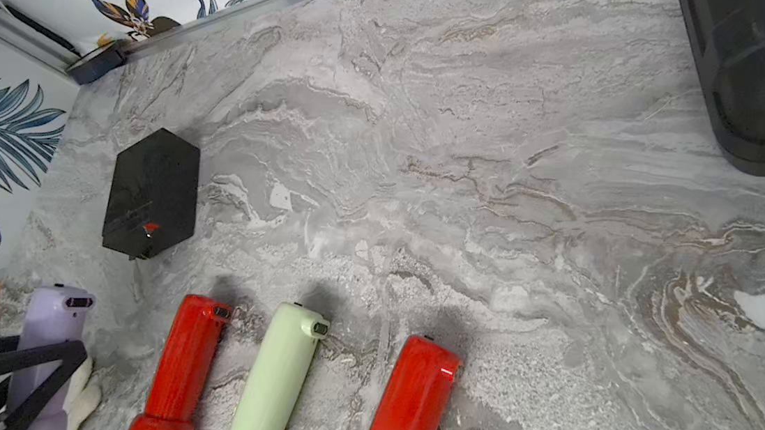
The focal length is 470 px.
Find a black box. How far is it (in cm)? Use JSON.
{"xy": [155, 184], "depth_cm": 43.8}
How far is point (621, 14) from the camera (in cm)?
32.8
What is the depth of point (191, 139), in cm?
52.1
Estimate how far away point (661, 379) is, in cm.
24.3
